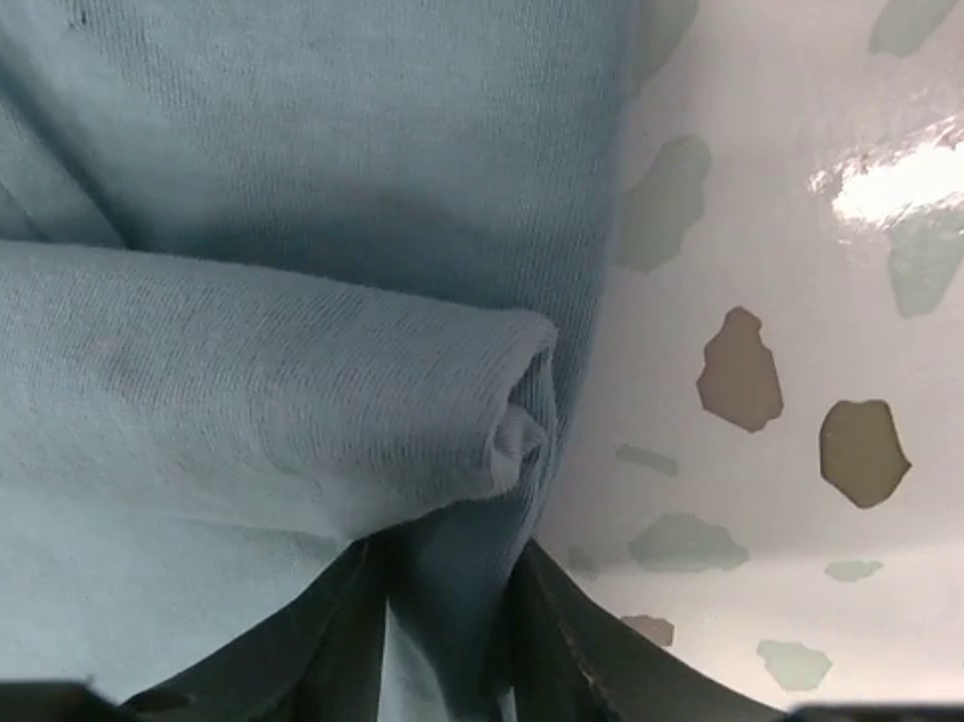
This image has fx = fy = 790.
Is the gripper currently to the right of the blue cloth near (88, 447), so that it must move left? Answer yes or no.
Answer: Yes
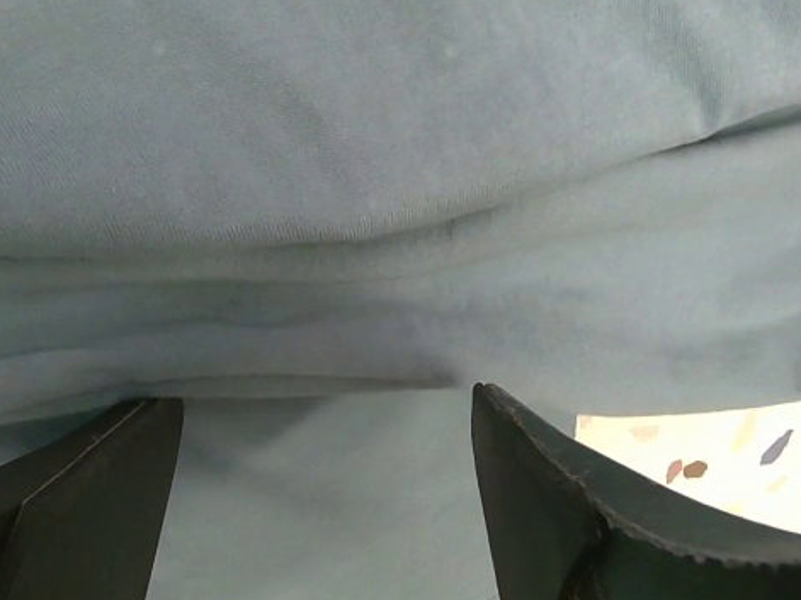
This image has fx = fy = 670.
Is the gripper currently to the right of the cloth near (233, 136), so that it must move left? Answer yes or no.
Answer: Yes
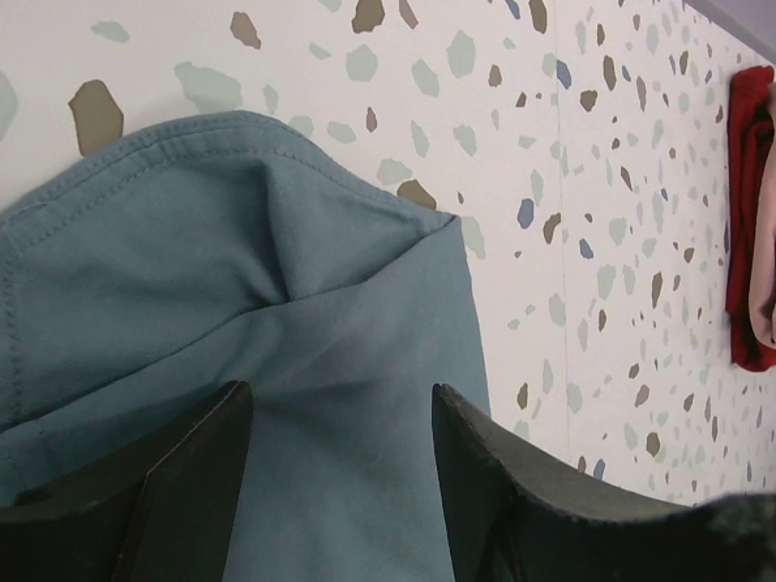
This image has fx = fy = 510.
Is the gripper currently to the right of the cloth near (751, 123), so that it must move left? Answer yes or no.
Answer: No
